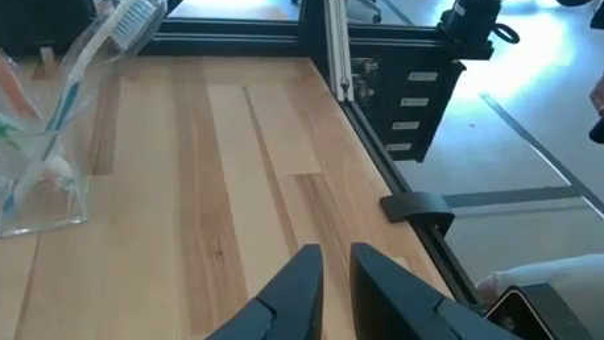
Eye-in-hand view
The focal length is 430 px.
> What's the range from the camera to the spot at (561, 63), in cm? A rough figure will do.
297 cm.
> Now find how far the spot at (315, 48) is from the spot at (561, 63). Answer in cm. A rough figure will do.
307 cm.
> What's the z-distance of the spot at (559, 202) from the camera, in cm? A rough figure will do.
177 cm.
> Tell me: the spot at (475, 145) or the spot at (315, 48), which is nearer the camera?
The spot at (315, 48).
